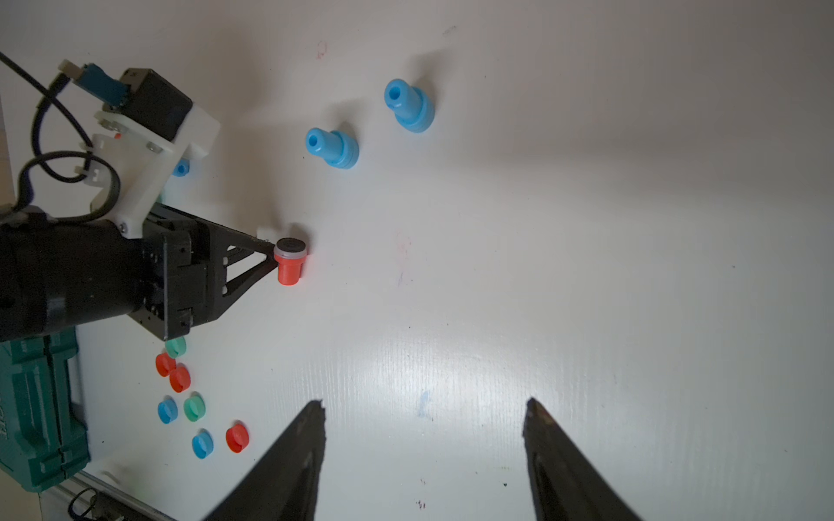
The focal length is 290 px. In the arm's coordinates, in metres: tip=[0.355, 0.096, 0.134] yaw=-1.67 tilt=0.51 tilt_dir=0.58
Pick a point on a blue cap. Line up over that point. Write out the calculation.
Blue cap: at (166, 409)
Spot straight below the gripper: (483, 317)
Error right in the image: about -0.380 m
Error up in the image: about -0.145 m
Image right, in the arm's axes = (cos(yaw), sin(yaw)) = (cos(-1.67), sin(-1.67)) = (-0.099, -0.995)
Image up, in the arm's axes = (-sin(yaw), cos(yaw)) = (0.995, -0.099)
Move = error right * image right + error up * image up = -0.380 * (-0.099, -0.995) + (-0.145) * (0.995, -0.099) = (-0.107, 0.392) m
New position = tip + move = (0.355, 0.096) + (-0.107, 0.392) = (0.248, 0.488) m
Distance to move = sqrt((-0.107)^2 + 0.392^2) = 0.406 m
Already lined up (within 0.02 m)? 0.406 >= 0.02, so no
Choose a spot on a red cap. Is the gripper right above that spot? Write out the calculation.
Red cap: at (236, 435)
Spot straight below the gripper: (483, 317)
Error right in the image: about -0.264 m
Error up in the image: about -0.150 m
Image right, in the arm's axes = (cos(yaw), sin(yaw)) = (cos(-1.67), sin(-1.67)) = (-0.099, -0.995)
Image up, in the arm's axes = (-sin(yaw), cos(yaw)) = (0.995, -0.099)
Move = error right * image right + error up * image up = -0.264 * (-0.099, -0.995) + (-0.150) * (0.995, -0.099) = (-0.123, 0.278) m
New position = tip + move = (0.355, 0.096) + (-0.123, 0.278) = (0.232, 0.374) m
Distance to move = sqrt((-0.123)^2 + 0.278^2) = 0.304 m
Lined up (within 0.02 m)? 0.304 >= 0.02, so no
